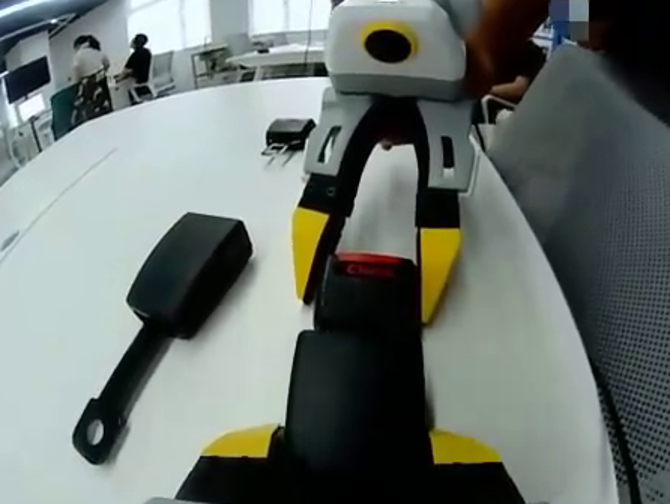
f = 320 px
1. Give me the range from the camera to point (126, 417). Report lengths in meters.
0.118 meters
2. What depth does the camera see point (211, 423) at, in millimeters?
121 millimeters
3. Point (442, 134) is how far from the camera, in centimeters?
16.3 centimeters
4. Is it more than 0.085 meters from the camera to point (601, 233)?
yes
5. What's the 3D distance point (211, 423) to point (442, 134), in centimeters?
18.9 centimeters
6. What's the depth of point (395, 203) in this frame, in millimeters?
252 millimeters
